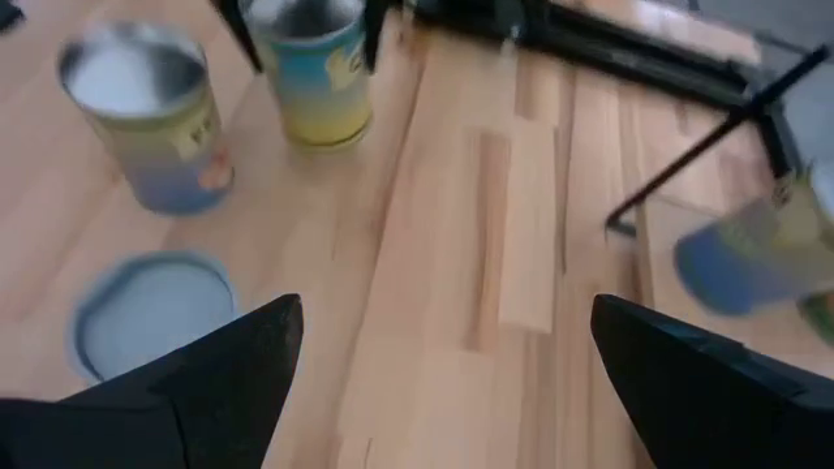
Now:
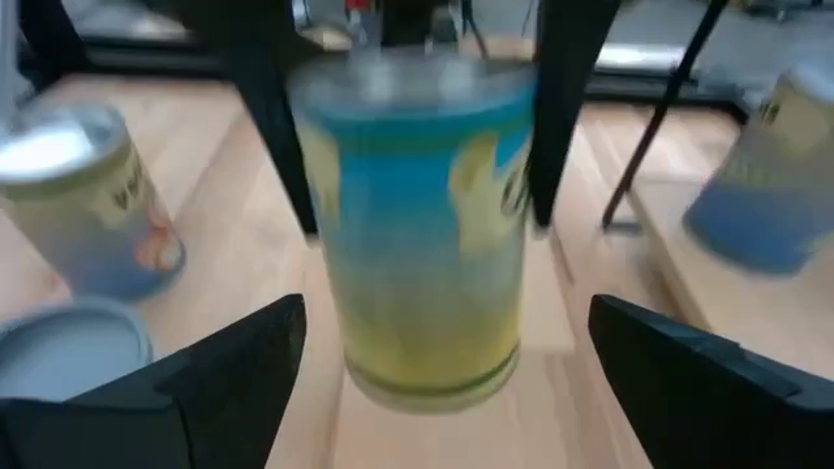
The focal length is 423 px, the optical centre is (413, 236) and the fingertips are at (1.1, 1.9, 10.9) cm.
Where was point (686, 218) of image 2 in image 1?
[676, 247]
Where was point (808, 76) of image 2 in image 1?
[822, 188]
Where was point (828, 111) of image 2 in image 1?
[823, 222]
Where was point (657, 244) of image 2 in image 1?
[644, 255]
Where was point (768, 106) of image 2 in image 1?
[781, 193]
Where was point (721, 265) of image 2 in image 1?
[687, 294]
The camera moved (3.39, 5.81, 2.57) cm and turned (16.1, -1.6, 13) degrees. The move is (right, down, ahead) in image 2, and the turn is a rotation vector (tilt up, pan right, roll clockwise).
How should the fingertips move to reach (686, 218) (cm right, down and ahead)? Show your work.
In image 1: (676, 247)
Lens distortion: small
Corrected for the turn = (676, 247) rotated by (-16.1, 1.6, -13) degrees = (710, 305)
Parallax in y = 305 - 218 = 87 px
Pixels from centre = 305 - 236 = 69 px
Depth = (focal length × move down - pixels from centre × move ahead) / parallax = (423 × 5.81 - 69 × 2.57) / 87 = (2457.63 - 177.33) / 87 = 2280.3 / 87 = 26.2 cm
Right of the camera ≈ 17.1 cm
Down from the camera ≈ -1.2 cm
From the fingertips = (right, down, depth) - fingertips = (17.1, -1.2, 26.2) - (1.1, 1.9, 10.9) = (16.0, -3.1, 15.3) cm
Is that point where the fingertips would close? no
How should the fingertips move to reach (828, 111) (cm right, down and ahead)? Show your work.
In image 1: (823, 222)
Lens distortion: small
Corrected for the turn = (823, 222) rotated by (-16.1, 1.6, -13) degrees = (846, 246)
Parallax in y = 246 - 111 = 135 px
Pixels from centre = 246 - 236 = 10 px
Depth = (focal length × move down - pixels from centre × move ahead) / parallax = (423 × 5.81 - 10 × 2.57) / 135 = (2457.63 - 25.7) / 135 = 2431.93 / 135 = 18.0 cm
Right of the camera ≈ 17.8 cm
Down from the camera ≈ -5.4 cm
From the fingertips = (right, down, depth) - fingertips = (17.8, -5.4, 18.0) - (1.1, 1.9, 10.9) = (16.7, -7.3, 7.1) cm
Is that point where the fingertips would close? no
